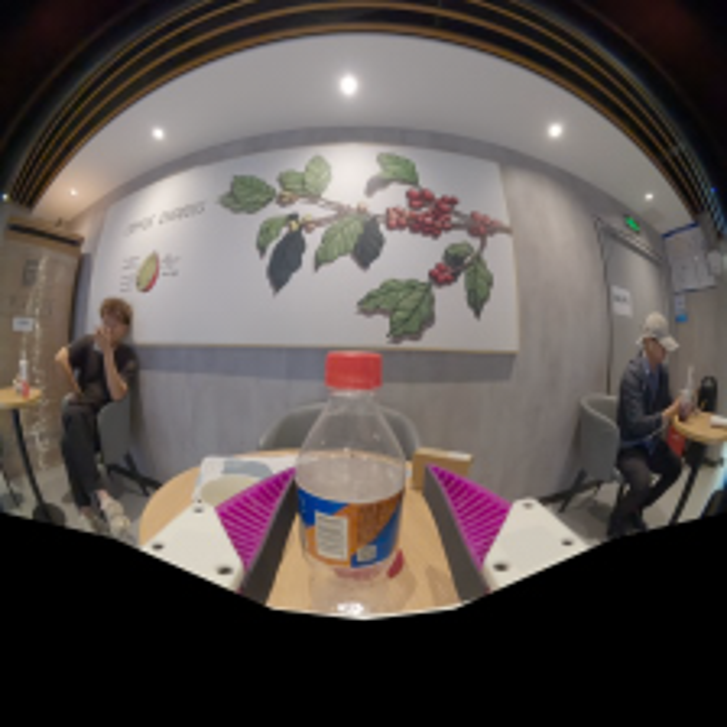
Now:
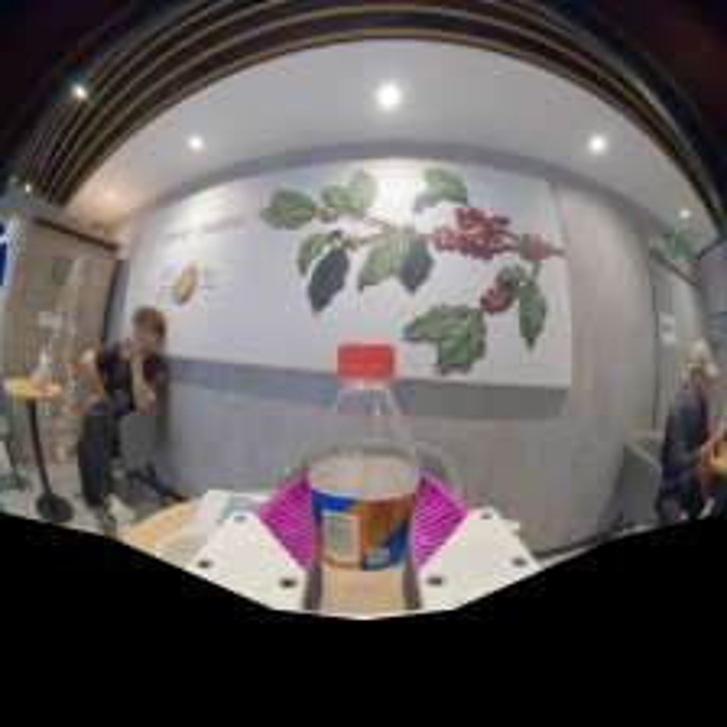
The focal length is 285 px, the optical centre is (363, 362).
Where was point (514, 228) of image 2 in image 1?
[462, 208]
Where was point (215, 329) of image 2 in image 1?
[180, 314]
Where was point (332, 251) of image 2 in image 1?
[289, 233]
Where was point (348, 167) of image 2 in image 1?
[304, 152]
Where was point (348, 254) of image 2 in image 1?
[305, 235]
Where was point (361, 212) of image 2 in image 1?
[316, 195]
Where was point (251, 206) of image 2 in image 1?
[210, 192]
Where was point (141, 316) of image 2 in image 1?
[108, 308]
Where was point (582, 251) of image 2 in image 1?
[529, 228]
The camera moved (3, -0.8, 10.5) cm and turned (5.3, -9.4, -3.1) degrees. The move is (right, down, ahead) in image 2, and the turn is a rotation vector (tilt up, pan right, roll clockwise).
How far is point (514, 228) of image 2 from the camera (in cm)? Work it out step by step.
In image 1: (462, 208)
Lens distortion: too large to triangulate
Estimated depth ≈ 116.9 cm
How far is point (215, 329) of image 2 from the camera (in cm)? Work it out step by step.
In image 1: (180, 314)
Lens distortion: too large to triangulate
Estimated depth ≈ 140.6 cm
